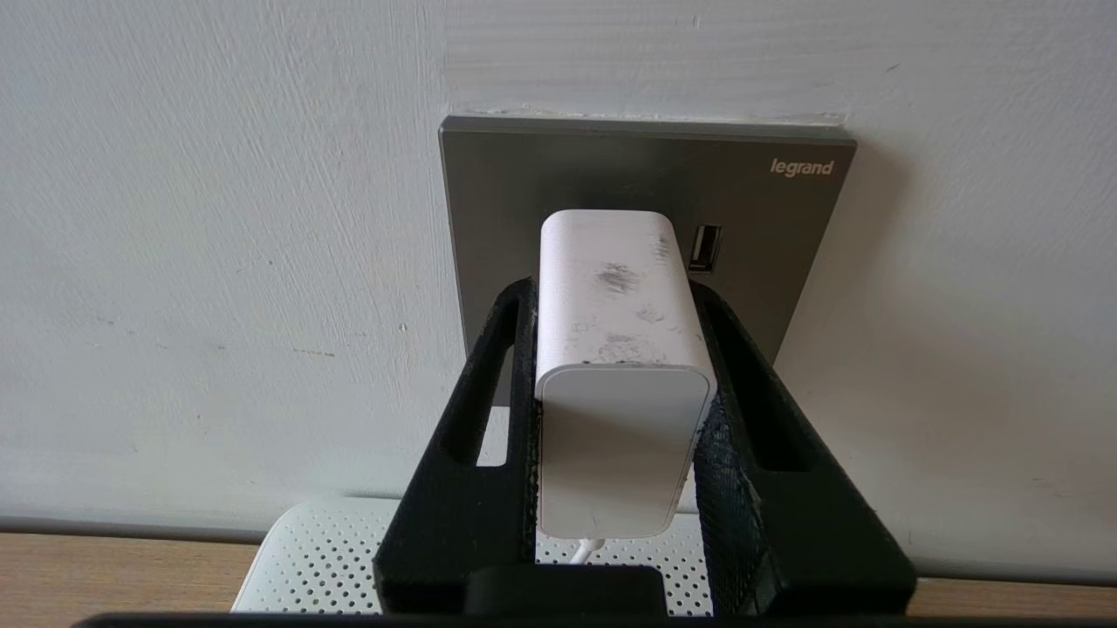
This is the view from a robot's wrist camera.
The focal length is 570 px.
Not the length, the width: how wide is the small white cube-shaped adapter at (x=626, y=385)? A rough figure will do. 3 centimetres
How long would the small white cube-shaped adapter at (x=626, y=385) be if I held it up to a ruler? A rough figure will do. 7 centimetres
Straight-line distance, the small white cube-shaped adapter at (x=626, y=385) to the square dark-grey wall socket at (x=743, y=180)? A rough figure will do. 5 centimetres
